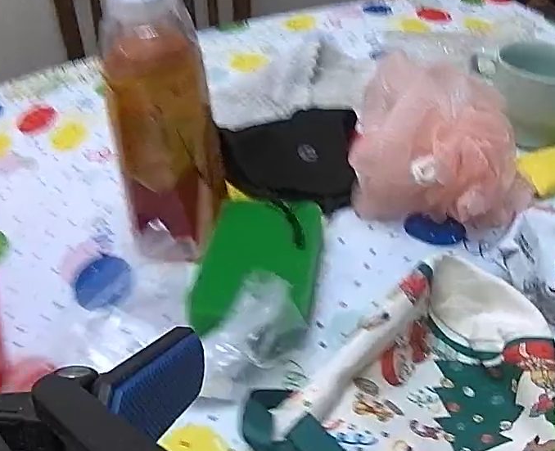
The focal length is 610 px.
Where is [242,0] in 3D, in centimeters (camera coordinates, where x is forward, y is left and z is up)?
(132.0, 9.1, 50.1)

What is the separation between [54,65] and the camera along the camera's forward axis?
131.2cm

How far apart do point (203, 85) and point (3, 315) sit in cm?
21.1

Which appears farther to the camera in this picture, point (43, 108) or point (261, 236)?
point (43, 108)

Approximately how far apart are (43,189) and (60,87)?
192mm

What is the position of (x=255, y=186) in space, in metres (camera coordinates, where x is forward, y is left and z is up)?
(0.461, 0.017, 0.029)

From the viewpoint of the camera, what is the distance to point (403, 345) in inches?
12.61

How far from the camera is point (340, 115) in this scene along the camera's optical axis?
0.50 metres

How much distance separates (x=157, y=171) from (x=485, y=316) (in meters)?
0.22

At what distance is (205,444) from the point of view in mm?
315

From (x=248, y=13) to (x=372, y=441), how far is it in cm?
122.1

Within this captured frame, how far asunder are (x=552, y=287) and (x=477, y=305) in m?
0.05

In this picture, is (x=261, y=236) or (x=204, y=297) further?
(x=261, y=236)

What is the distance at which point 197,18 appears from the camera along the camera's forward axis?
4.478 ft

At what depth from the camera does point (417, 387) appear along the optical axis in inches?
12.54

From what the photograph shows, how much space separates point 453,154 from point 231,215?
153 mm

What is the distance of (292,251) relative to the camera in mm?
380

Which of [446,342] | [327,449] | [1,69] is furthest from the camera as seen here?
[1,69]

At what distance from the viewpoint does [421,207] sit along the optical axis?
1.415 ft

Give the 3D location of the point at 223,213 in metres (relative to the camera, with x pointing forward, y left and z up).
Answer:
(0.415, 0.037, 0.008)

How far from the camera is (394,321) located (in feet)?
1.02

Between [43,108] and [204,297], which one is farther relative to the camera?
[43,108]

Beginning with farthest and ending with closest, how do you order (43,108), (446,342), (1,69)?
(1,69) → (43,108) → (446,342)
